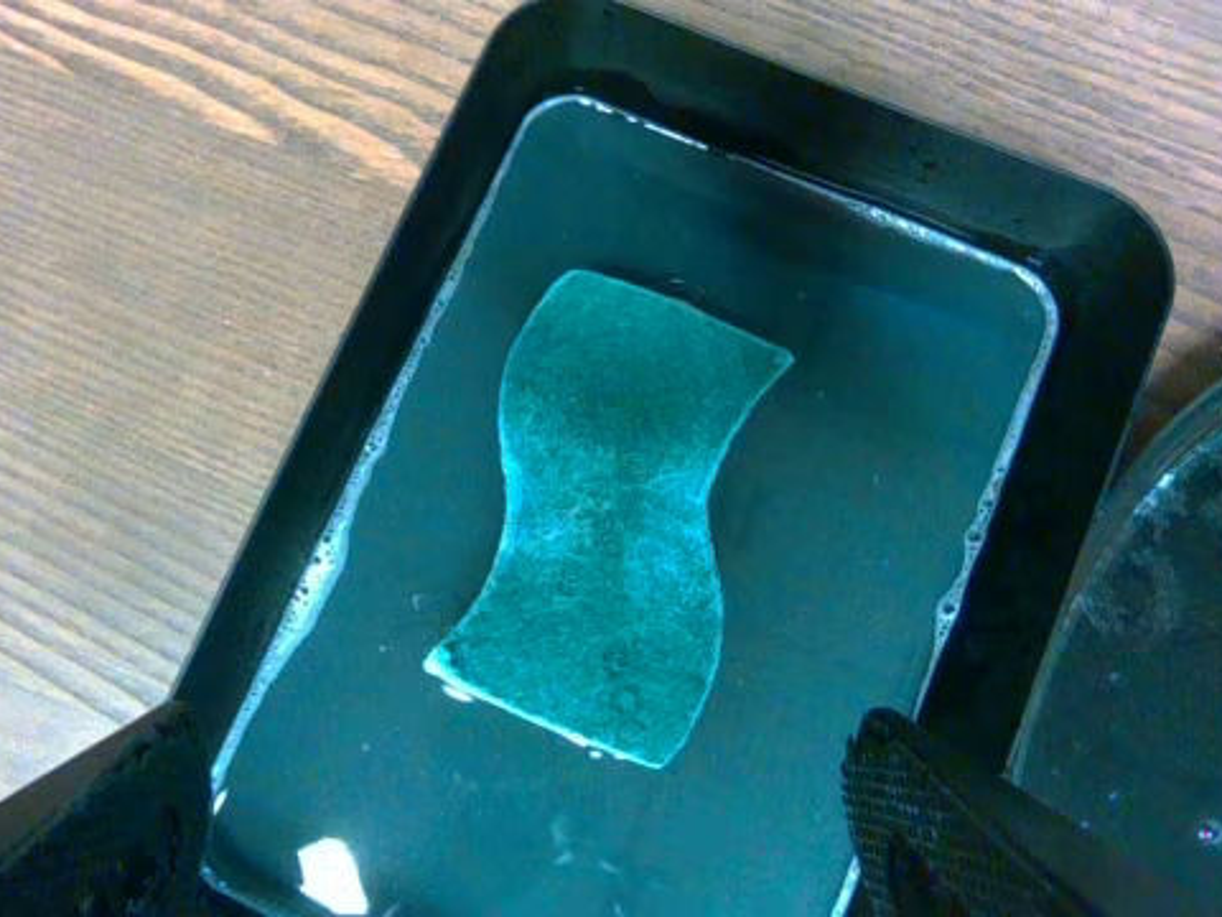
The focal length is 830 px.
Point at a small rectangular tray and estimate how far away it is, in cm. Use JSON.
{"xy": [955, 278], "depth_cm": 24.0}
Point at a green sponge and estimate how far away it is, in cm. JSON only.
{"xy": [581, 645], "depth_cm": 20.4}
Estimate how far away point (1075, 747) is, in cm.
22.3
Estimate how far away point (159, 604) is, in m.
0.239
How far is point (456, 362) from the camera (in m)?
0.241
